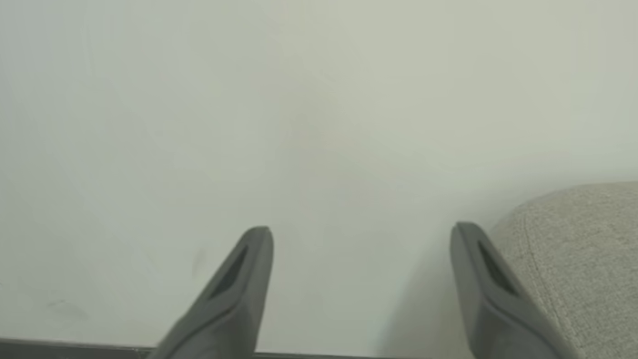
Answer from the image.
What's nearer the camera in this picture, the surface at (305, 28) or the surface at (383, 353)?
The surface at (305, 28).
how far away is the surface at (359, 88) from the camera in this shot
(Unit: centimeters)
34.5 centimeters.
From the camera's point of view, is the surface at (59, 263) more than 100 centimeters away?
No.
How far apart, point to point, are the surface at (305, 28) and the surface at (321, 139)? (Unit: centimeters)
8.6 centimeters.
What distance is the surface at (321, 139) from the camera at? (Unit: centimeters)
37.2 centimeters.
